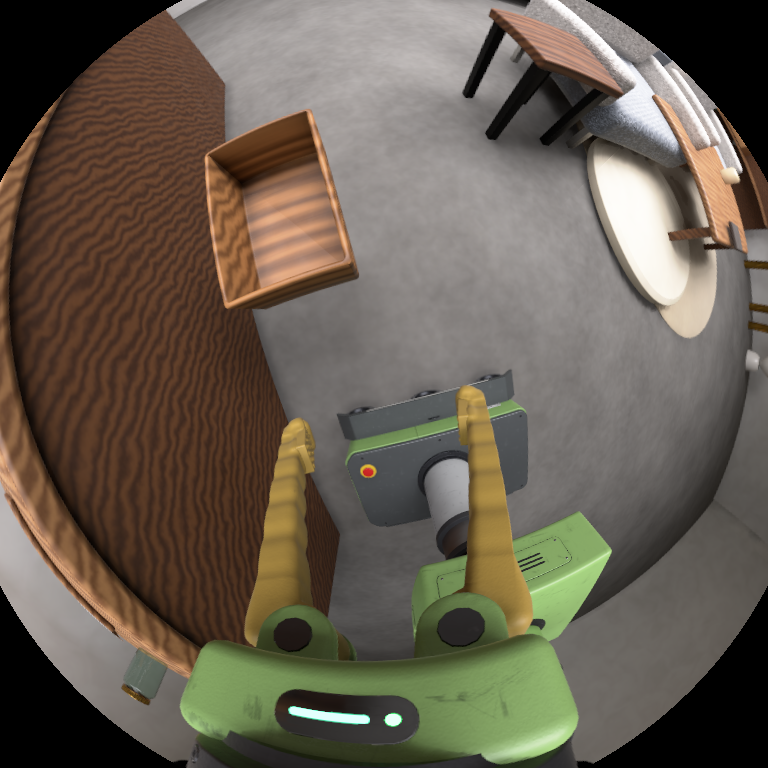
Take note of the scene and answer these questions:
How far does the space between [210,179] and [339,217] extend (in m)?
0.230

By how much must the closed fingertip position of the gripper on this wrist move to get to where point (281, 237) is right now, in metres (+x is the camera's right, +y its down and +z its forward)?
(-0.176, -0.276, 0.206)

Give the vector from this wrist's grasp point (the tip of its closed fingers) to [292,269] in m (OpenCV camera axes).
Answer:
(-0.154, -0.217, 0.222)

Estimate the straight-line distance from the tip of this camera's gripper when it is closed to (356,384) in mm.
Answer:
774

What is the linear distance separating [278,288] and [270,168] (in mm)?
295

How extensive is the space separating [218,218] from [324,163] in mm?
171

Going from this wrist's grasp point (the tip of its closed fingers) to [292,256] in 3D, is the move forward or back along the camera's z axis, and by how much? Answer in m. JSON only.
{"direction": "forward", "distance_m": 0.216}

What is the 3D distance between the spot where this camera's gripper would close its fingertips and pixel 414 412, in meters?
0.649

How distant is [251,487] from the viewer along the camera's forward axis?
59.9 cm

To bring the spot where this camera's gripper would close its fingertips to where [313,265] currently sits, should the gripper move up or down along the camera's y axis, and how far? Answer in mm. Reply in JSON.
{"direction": "up", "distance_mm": 220}

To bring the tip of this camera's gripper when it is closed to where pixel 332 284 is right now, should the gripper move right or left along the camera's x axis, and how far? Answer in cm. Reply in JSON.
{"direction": "left", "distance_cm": 8.1}

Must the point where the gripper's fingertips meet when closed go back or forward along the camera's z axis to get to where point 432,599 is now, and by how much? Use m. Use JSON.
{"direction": "forward", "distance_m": 0.073}

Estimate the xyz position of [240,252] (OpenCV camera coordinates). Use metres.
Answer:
(-0.229, -0.210, 0.337)

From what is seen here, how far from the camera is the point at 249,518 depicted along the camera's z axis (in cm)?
54.0

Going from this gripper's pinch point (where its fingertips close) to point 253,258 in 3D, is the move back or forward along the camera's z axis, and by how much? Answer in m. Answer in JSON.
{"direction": "forward", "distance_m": 0.211}

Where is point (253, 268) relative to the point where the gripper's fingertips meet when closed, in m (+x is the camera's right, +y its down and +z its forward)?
(-0.223, -0.222, 0.208)

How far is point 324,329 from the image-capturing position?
887 millimetres

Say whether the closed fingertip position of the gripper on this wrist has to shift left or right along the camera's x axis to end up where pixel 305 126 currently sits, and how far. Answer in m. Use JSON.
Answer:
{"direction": "left", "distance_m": 0.122}

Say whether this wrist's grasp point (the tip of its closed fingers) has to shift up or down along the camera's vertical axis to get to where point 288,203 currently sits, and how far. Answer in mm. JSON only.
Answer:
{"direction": "up", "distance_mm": 340}

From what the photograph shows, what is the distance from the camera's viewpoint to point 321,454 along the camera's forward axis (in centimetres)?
101.0
